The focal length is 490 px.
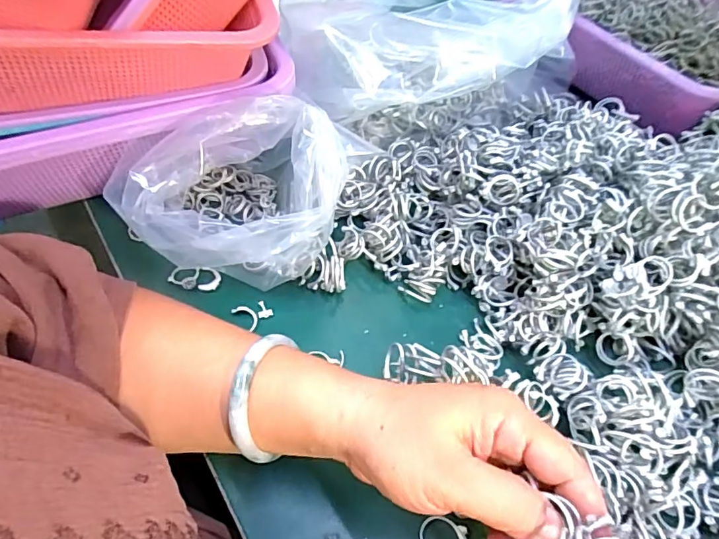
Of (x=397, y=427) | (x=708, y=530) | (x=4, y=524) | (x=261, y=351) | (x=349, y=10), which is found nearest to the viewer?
(x=4, y=524)

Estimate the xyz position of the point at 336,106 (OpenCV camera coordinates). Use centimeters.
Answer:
(-1.9, -13.4, 40.2)

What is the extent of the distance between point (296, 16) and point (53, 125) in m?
0.201

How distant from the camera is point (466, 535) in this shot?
28.6 centimetres

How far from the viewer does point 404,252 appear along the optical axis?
0.390 m

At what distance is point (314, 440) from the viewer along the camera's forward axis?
0.785 feet

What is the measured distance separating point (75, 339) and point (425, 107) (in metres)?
0.355

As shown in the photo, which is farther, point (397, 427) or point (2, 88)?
point (2, 88)

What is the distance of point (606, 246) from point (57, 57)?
37.7cm

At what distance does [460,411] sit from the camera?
0.217 metres

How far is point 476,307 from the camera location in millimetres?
378

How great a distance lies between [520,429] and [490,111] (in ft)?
1.128

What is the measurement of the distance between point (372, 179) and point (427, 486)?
274mm

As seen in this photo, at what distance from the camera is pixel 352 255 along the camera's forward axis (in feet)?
1.253

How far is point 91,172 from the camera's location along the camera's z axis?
0.377m

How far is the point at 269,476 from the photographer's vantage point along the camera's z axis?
299 millimetres

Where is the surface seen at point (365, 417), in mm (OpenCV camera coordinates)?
(3, 67, 223)

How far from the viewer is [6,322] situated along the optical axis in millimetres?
213

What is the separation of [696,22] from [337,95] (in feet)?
1.134

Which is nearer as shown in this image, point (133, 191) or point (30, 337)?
point (30, 337)

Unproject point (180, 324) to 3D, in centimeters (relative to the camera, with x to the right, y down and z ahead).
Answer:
(-10.3, 3.2, 27.8)

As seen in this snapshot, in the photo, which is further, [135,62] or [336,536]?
[135,62]

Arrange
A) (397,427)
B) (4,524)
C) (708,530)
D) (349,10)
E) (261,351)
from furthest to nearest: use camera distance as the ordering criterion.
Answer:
(349,10) → (708,530) → (261,351) → (397,427) → (4,524)
